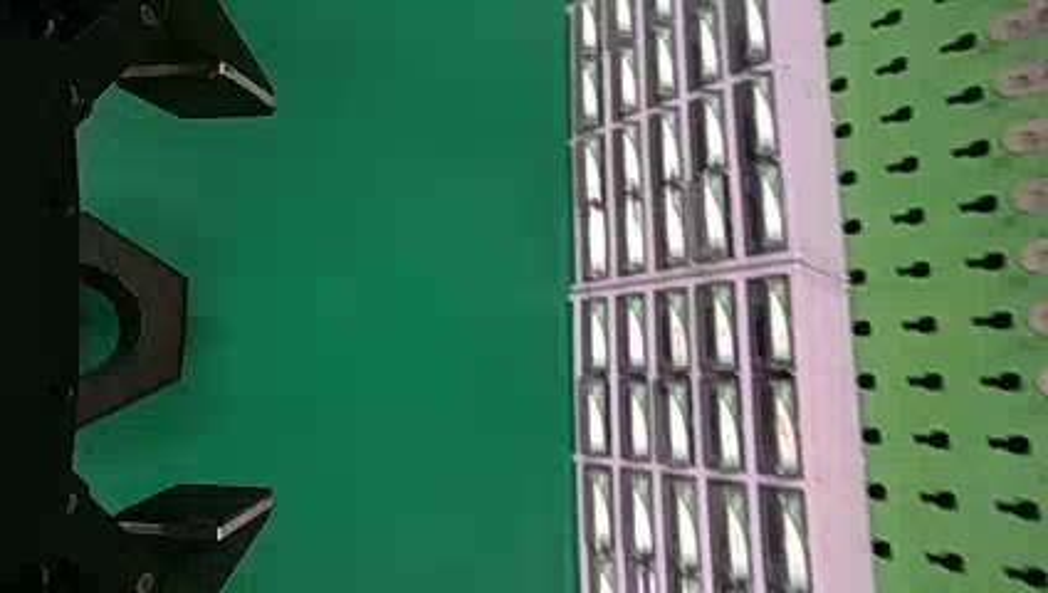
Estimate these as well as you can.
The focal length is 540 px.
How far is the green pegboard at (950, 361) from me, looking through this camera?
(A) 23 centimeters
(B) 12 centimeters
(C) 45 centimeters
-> (C)
